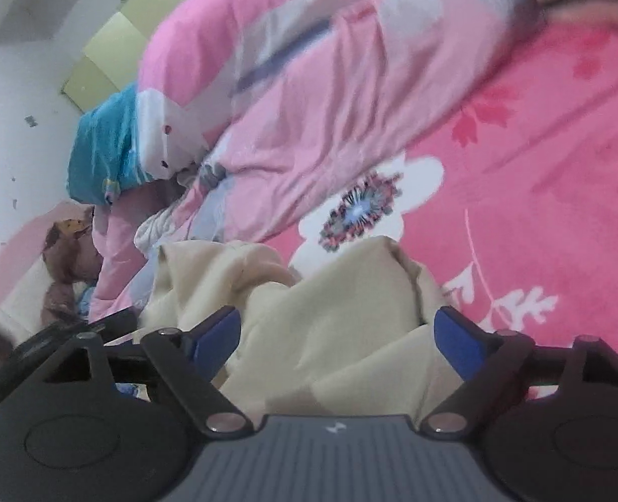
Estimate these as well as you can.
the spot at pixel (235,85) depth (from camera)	68.2 cm
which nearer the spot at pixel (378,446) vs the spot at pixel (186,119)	The spot at pixel (378,446)
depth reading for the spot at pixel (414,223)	34.8 cm
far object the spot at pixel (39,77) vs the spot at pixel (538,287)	The spot at pixel (39,77)
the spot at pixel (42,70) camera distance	196.9 cm
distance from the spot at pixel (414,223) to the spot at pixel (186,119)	59.2 cm
